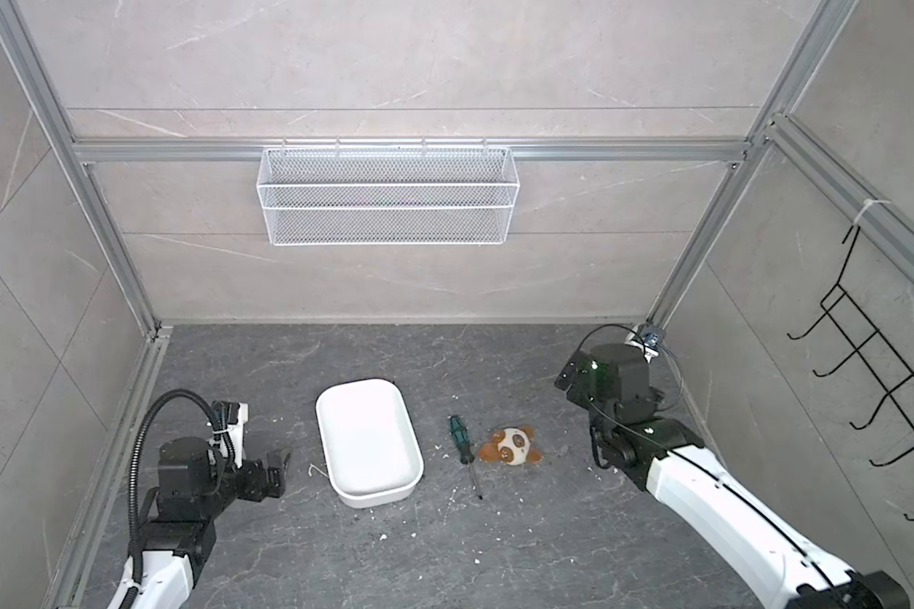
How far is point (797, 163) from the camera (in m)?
0.824
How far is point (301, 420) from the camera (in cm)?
105.8
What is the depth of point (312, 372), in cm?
113.9
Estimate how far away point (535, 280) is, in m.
1.173
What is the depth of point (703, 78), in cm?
86.5
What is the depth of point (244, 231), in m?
1.061
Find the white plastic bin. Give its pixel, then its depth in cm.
(373, 452), 101.3 cm
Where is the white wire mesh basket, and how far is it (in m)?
(303, 201), 0.900 m
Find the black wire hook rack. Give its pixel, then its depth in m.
(842, 305), 0.778 m
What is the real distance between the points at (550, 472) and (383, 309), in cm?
52.5
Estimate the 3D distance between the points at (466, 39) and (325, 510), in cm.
79.5
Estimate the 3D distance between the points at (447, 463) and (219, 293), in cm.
63.2
